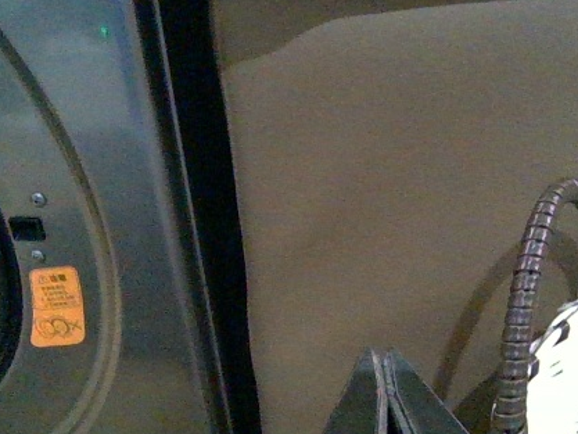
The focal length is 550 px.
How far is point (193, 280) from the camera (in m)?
0.33
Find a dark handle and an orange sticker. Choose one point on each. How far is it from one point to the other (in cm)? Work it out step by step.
Dark handle: at (509, 406), depth ≈ 20.2 cm
Orange sticker: at (60, 316), depth ≈ 33.7 cm
Offset in the image plane ≈ 23.0 cm
Depth offset = 33.7 - 20.2 = 13.5 cm
Distance = √(offset in the image plane² + depth offset²) = √(23.0² + 13.5²) = 26.7 cm
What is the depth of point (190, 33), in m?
0.29
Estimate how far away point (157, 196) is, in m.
0.30
